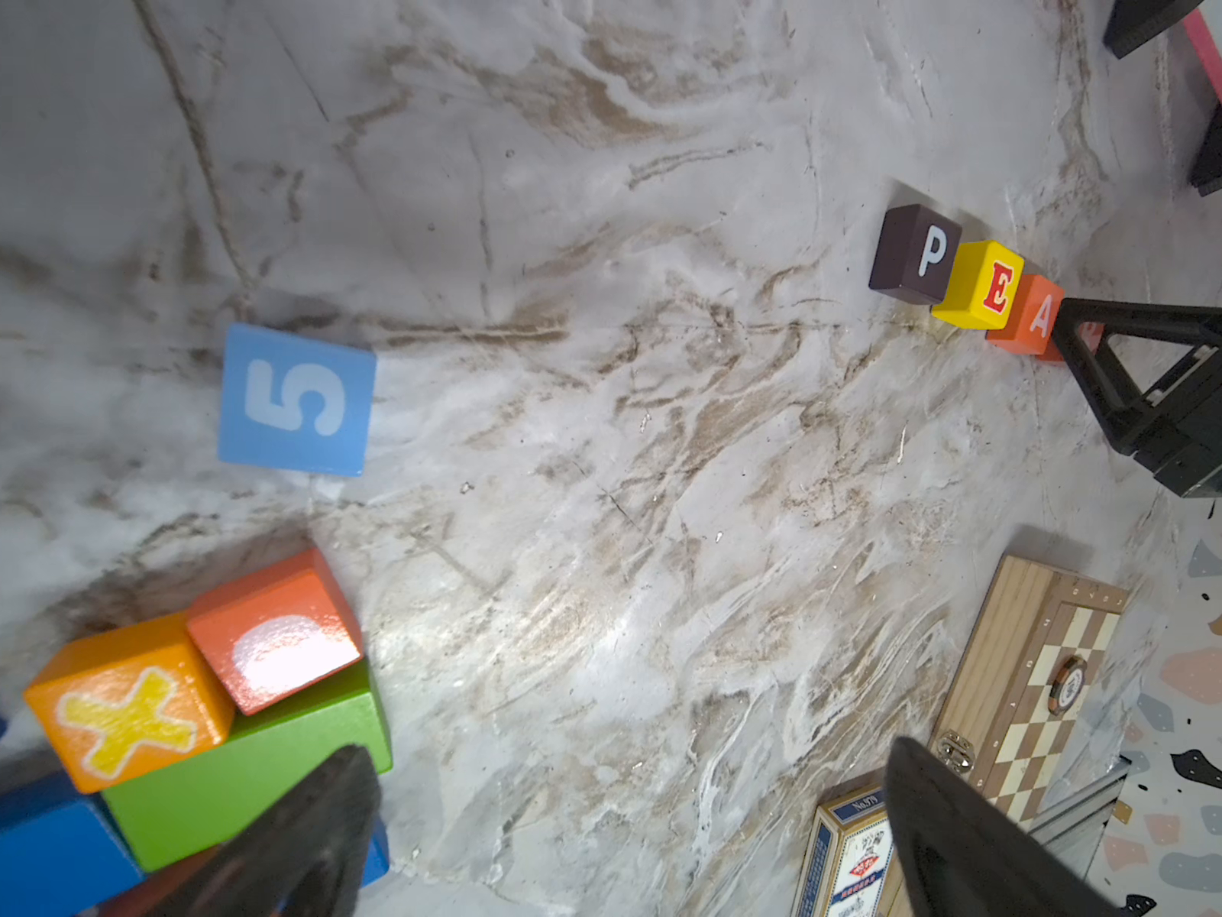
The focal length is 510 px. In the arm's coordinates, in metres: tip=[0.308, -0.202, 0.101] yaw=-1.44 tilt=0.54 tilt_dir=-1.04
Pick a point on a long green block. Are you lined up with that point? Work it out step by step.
Long green block: pixel (186, 807)
Going straight down, the gripper lands at: (499, 574)
Gap right in the picture ≈ -0.085 m
Gap up in the picture ≈ -0.035 m
Picture right, in the arm's axes = (cos(yaw), sin(yaw)) = (cos(-1.44), sin(-1.44)) = (0.130, -0.991)
Picture up, in the arm's axes = (-sin(yaw), cos(yaw)) = (0.991, 0.130)
Move = gap right * picture right + gap up * picture up = -0.085 * (0.130, -0.991) + (-0.035) * (0.991, 0.130) = (-0.046, 0.080) m
New position = tip + move = (0.308, -0.202) + (-0.046, 0.080) = (0.262, -0.122) m
Length of the move = sqrt((-0.046)^2 + 0.080^2) = 0.092 m
Lined up (within 0.02 m)? 0.092 >= 0.02, so no
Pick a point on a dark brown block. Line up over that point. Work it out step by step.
Dark brown block: pixel (909, 272)
Going straight down, the gripper lands at: (499, 574)
Gap right in the picture ≈ 0.163 m
Gap up in the picture ≈ 0.092 m
Picture right, in the arm's axes = (cos(yaw), sin(yaw)) = (cos(-1.44), sin(-1.44)) = (0.130, -0.991)
Picture up, in the arm's axes = (-sin(yaw), cos(yaw)) = (0.991, 0.130)
Move = gap right * picture right + gap up * picture up = 0.163 * (0.130, -0.991) + 0.092 * (0.991, 0.130) = (0.112, -0.150) m
New position = tip + move = (0.308, -0.202) + (0.112, -0.150) = (0.420, -0.352) m
Length of the move = sqrt(0.112^2 + (-0.150)^2) = 0.187 m
Lined up before the move (within 0.02 m)? 0.187 >= 0.02, so no
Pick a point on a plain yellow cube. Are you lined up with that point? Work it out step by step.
Plain yellow cube: pixel (975, 303)
Going straight down, the gripper lands at: (499, 574)
Gap right in the picture ≈ 0.203 m
Gap up in the picture ≈ 0.082 m
Picture right, in the arm's axes = (cos(yaw), sin(yaw)) = (cos(-1.44), sin(-1.44)) = (0.130, -0.991)
Picture up, in the arm's axes = (-sin(yaw), cos(yaw)) = (0.991, 0.130)
Move = gap right * picture right + gap up * picture up = 0.203 * (0.130, -0.991) + 0.082 * (0.991, 0.130) = (0.108, -0.191) m
New position = tip + move = (0.308, -0.202) + (0.108, -0.191) = (0.416, -0.393) m
Length of the move = sqrt(0.108^2 + (-0.191)^2) = 0.219 m
Lined up (within 0.02 m)? 0.219 >= 0.02, so no
